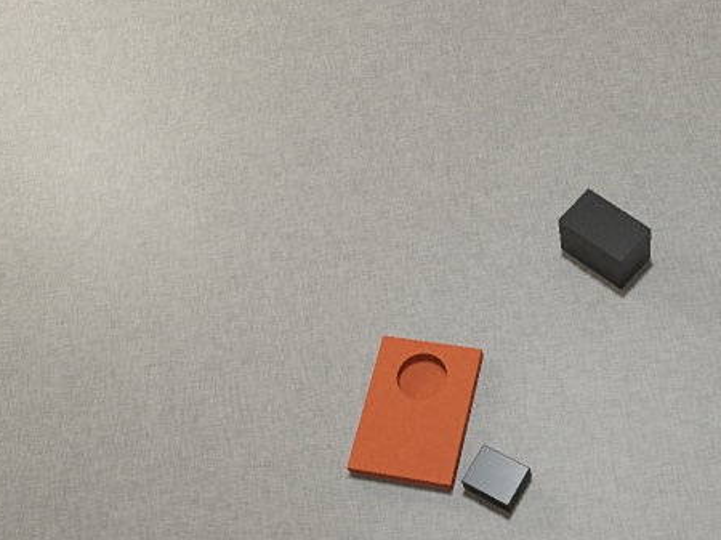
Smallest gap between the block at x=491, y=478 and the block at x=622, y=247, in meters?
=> 0.23 metres
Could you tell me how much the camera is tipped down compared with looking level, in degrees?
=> 57 degrees
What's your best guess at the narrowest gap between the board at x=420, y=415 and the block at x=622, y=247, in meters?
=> 0.15 metres
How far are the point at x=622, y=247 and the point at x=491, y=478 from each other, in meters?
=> 0.27 metres
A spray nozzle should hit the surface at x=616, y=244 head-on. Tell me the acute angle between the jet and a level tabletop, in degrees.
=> 90 degrees
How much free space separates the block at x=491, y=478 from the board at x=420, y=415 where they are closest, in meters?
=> 0.01 metres
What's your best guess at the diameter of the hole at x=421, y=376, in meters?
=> 0.05 metres
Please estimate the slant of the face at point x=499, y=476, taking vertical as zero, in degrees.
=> 90 degrees
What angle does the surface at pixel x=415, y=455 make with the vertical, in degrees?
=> 90 degrees
